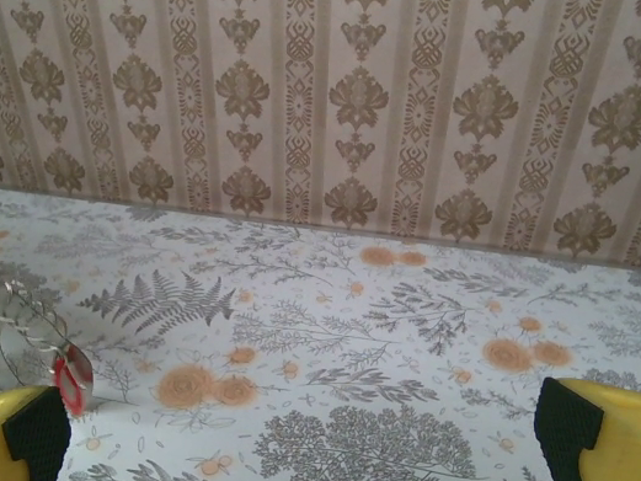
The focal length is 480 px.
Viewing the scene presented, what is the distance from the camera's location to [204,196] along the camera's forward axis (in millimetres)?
664

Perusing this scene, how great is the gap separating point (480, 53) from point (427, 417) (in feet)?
1.22

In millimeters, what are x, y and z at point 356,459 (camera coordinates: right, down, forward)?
(25, 156, 348)

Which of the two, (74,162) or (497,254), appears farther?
(74,162)

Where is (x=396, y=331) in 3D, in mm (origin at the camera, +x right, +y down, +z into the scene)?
(71, 85, 461)

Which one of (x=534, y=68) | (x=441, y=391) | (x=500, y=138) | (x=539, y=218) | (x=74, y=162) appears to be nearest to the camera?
(x=441, y=391)

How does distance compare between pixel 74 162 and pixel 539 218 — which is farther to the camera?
pixel 74 162

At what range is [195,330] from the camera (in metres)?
0.45

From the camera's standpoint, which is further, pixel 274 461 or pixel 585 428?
pixel 274 461

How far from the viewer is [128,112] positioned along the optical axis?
0.62 metres

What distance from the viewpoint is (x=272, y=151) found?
0.61 m

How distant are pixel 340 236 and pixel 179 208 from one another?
23.9 cm

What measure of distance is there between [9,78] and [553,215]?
0.73m

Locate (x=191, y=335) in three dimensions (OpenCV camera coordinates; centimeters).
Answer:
(-12.0, 8.8, 44.5)

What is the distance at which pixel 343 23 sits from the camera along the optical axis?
1.699 ft

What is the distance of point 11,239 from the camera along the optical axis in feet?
1.86

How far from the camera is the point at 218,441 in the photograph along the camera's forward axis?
0.35 meters

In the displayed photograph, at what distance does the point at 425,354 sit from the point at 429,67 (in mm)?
307

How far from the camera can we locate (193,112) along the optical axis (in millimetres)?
603

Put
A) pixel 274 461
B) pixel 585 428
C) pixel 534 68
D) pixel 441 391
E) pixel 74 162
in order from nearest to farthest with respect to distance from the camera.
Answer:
pixel 585 428 → pixel 274 461 → pixel 441 391 → pixel 534 68 → pixel 74 162

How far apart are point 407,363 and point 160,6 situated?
0.48 metres

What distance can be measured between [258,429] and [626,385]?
0.31 metres

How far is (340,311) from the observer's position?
48.1cm
